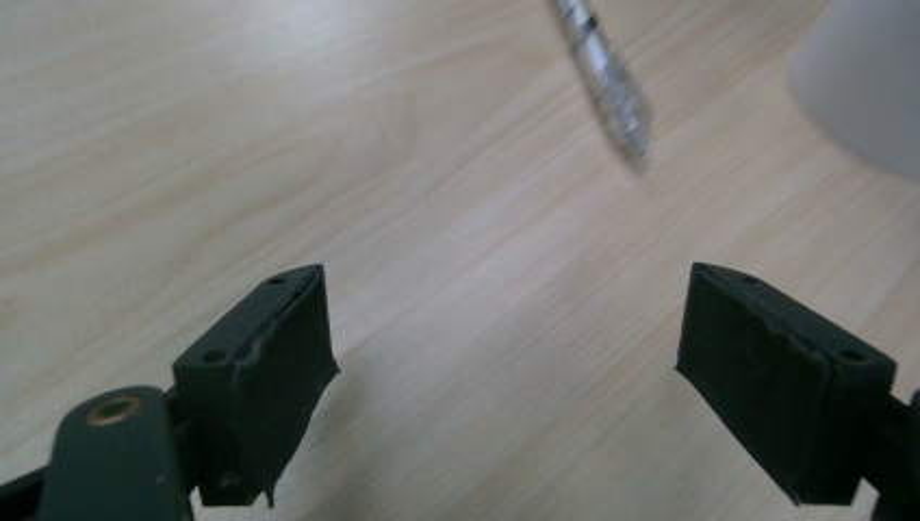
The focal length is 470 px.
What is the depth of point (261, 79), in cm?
16.3
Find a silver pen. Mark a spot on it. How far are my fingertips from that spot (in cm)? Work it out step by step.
Where the fingertips would meet: pixel (500, 292), depth: about 11.4 cm
Silver pen: pixel (621, 100), depth: about 16.1 cm
Ahead = object depth - fingertip depth = 16.1 - 11.4 = 4.7 cm
Right of the fingertips: about 4.6 cm
Down from the fingertips: about -6.2 cm
Straight-line distance = sqrt(ahead^2 + right^2 + down^2) = sqrt(4.7^2 + 4.6^2 + (-6.2)^2) = 9.0 cm
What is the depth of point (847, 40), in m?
0.159
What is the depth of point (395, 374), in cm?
12.5
